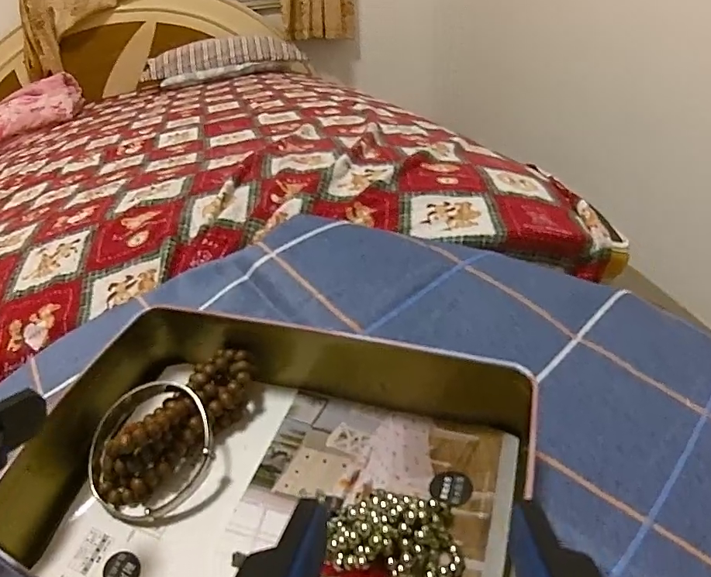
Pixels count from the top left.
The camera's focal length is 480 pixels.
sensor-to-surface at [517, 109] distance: 171 centimetres
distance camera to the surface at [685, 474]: 18 centimetres
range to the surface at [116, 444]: 18 centimetres
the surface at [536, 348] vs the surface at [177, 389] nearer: The surface at [177, 389]
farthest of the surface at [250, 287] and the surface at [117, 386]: The surface at [250, 287]
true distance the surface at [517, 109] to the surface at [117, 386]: 183 centimetres
